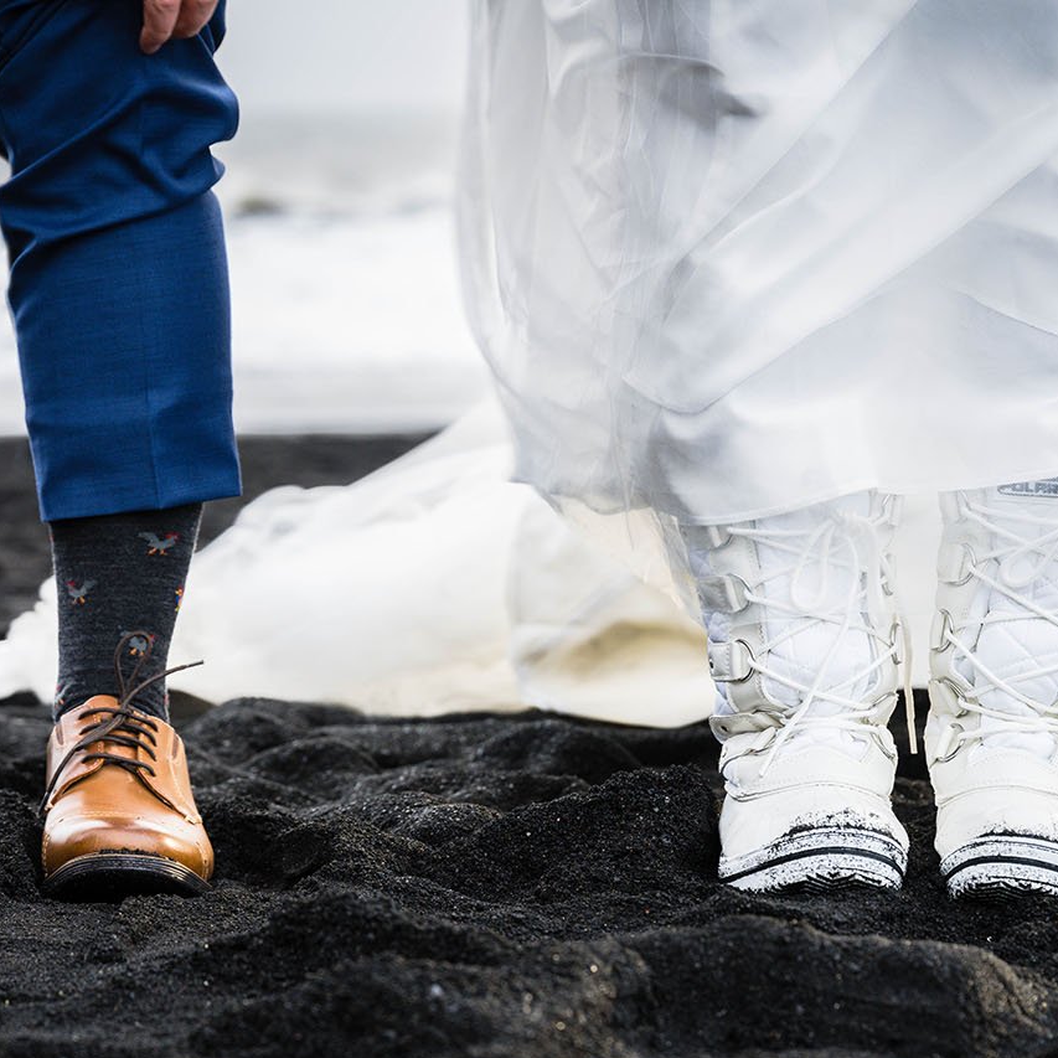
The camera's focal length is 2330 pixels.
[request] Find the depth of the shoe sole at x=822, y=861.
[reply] 133.4 centimeters
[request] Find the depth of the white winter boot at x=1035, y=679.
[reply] 136.6 centimeters
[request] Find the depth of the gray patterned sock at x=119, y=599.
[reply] 144.5 centimeters
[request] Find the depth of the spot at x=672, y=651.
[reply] 191.3 centimeters
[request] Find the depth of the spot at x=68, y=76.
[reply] 138.0 centimeters
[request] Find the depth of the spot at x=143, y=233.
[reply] 139.4 centimeters
